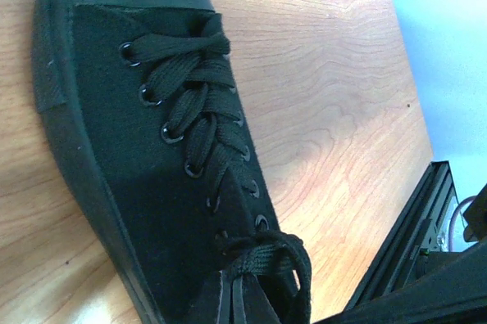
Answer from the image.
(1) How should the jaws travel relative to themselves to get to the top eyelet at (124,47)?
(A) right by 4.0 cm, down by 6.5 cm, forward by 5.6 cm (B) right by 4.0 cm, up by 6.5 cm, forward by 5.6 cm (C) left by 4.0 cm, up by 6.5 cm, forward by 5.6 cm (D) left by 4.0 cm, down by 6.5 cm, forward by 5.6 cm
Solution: C
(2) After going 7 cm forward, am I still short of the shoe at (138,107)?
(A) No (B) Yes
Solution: A
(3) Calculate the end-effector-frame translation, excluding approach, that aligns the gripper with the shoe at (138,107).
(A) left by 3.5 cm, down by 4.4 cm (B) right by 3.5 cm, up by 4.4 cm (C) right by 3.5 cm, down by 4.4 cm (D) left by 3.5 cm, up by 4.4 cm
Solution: D
